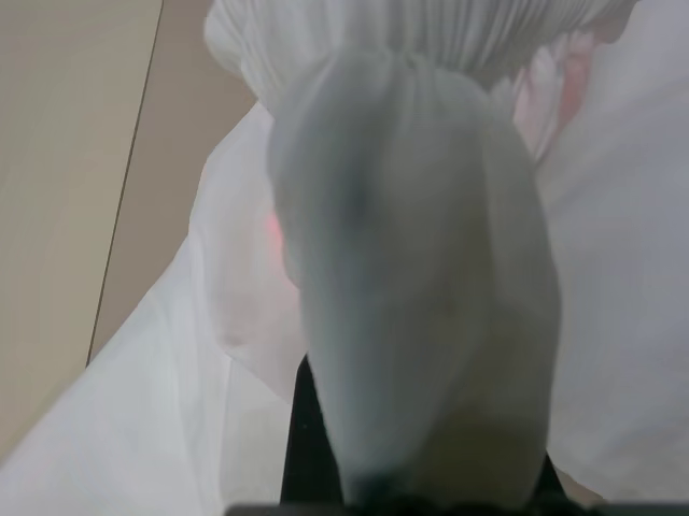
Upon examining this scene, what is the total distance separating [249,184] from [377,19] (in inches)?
4.27

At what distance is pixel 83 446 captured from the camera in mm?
212

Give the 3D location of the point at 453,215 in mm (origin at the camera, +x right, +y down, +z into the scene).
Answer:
(20, -8, 79)

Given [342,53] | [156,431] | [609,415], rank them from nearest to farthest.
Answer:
[342,53] → [609,415] → [156,431]

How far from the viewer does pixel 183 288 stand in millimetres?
193

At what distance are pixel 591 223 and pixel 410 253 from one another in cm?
10.6

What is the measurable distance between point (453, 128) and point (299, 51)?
3.8cm

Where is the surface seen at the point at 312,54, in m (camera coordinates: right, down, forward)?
(-0.006, -0.044, 0.092)

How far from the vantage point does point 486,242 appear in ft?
0.274

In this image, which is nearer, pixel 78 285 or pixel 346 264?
pixel 346 264

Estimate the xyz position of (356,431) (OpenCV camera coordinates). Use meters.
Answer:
(0.002, 0.026, 0.065)

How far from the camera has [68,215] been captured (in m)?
0.276

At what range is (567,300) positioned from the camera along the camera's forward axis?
142 mm

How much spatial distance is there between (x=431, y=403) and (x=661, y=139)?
0.145 meters

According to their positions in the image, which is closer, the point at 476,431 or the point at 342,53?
the point at 476,431

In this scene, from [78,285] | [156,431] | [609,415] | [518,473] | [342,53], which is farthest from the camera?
[78,285]

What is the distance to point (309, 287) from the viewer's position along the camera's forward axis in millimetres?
78

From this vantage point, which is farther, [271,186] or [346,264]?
[271,186]

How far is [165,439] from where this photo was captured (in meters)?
0.195

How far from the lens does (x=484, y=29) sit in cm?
10.1

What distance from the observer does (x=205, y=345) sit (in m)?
0.181

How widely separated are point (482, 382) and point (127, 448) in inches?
7.74
